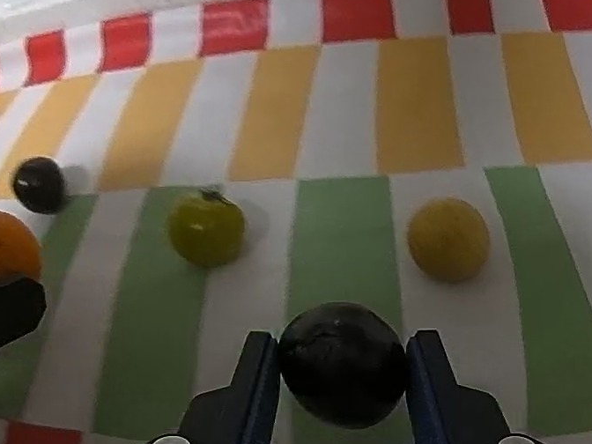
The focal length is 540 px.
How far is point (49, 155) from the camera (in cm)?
26.7
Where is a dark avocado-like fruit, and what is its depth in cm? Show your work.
Pixel: (344, 375)
Edge pixels: (290, 322), (397, 405)
Size in pixels = √((397 - 290)² + (405 - 322)²) = 135 px
True size ≈ 3.0 cm
Depth = focal length × true size / size in pixels = 540 × 3.0 / 135 = 12.0 cm
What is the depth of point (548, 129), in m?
0.236
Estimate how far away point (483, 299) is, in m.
0.182
